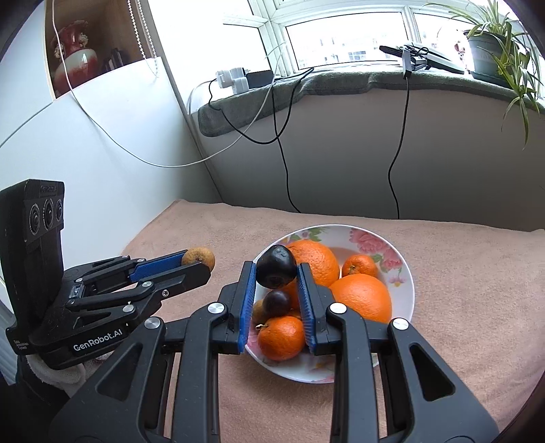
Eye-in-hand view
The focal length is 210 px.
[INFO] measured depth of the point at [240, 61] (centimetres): 71.2
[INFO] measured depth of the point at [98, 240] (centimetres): 32.7
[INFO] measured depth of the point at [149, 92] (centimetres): 38.5
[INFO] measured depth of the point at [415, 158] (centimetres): 30.6
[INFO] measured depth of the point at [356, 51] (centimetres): 78.0
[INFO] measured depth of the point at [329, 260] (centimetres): 18.6
